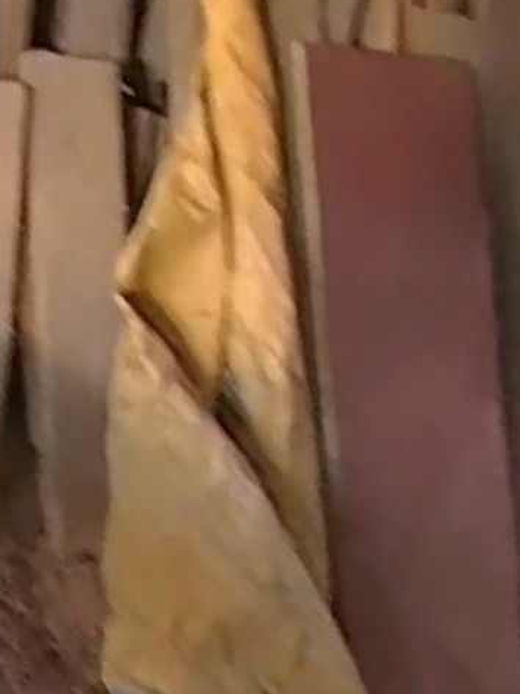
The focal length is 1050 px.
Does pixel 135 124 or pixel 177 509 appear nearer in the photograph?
pixel 177 509

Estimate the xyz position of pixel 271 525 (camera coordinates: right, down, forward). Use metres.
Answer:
(0.015, 0.264, 1.577)

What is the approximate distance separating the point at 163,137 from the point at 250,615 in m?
0.849

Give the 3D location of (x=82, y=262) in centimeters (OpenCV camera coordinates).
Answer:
(-29.0, -13.8, 169.5)

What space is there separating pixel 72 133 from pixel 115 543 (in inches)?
26.64

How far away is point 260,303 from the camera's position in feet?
5.700

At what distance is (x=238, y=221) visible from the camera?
5.664ft

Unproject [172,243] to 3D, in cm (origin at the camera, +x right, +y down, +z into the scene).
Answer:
(-14.2, -16.8, 169.0)

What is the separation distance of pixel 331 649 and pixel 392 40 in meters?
1.207

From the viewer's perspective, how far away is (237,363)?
1724 mm

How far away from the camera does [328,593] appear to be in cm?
172.7

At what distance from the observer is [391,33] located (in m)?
2.102

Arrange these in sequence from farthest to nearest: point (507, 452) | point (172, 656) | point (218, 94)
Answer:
point (507, 452) → point (218, 94) → point (172, 656)

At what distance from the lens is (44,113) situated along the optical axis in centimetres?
173.1

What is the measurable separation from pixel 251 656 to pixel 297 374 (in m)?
0.458

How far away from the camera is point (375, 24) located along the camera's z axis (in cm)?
210.7

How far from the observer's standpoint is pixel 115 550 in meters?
1.633

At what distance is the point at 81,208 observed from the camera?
1.719m

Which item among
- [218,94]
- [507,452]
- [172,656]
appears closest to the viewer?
[172,656]

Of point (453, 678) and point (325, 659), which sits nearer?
point (325, 659)

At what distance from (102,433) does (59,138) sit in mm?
496

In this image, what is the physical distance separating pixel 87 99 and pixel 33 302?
35.5 cm

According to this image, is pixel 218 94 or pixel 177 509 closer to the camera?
pixel 177 509
